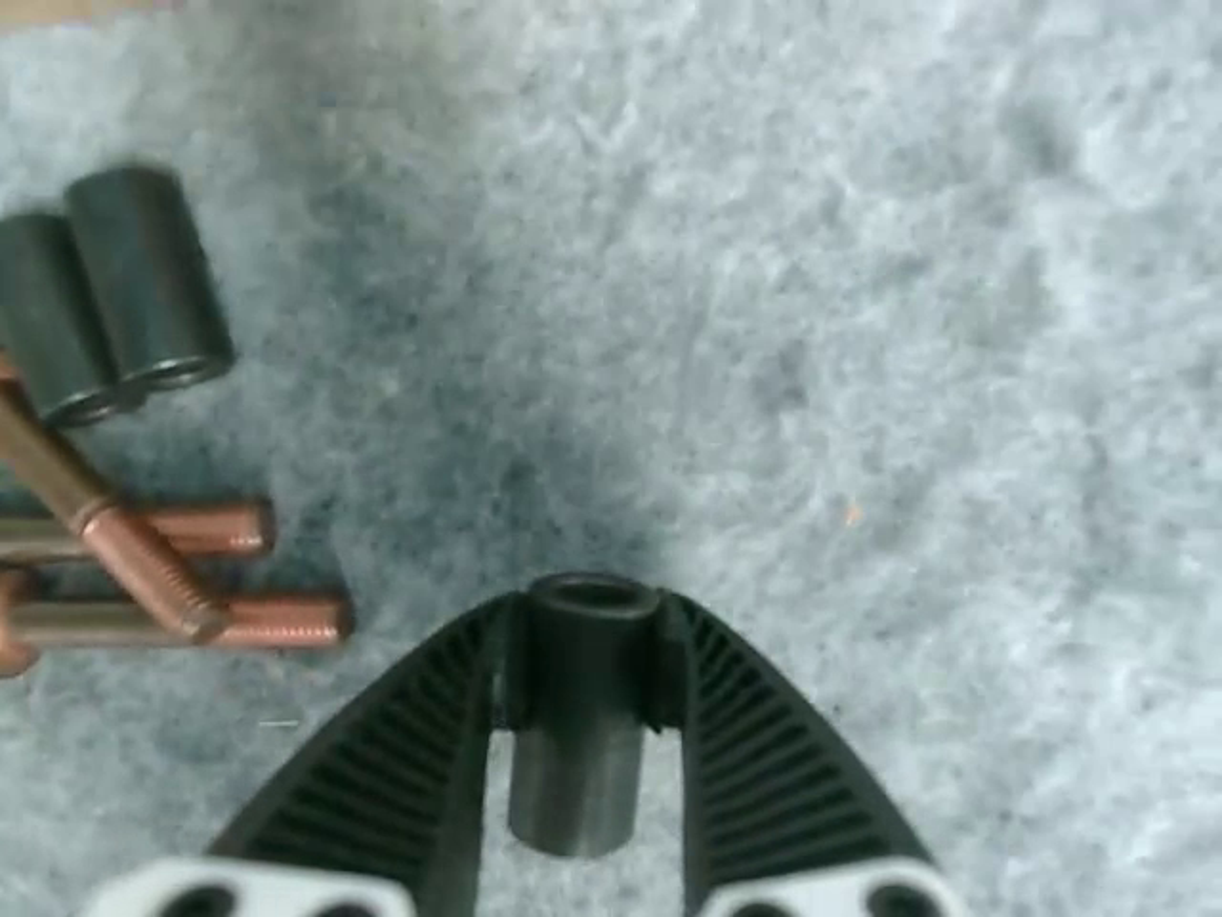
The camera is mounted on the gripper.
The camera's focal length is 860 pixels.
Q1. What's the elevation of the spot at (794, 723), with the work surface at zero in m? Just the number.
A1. 0.040

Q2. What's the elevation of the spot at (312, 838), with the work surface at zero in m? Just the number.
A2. 0.067

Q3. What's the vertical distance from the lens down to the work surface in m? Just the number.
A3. 0.134

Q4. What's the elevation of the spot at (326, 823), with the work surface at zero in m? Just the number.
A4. 0.065

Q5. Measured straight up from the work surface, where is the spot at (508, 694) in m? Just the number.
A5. 0.036

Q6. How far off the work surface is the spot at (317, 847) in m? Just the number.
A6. 0.068

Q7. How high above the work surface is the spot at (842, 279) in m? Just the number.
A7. 0.000

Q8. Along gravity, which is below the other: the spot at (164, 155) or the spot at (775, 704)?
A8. spot at (164, 155)

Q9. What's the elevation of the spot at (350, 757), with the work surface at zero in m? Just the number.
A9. 0.058

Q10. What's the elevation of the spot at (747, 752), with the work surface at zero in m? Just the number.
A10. 0.045

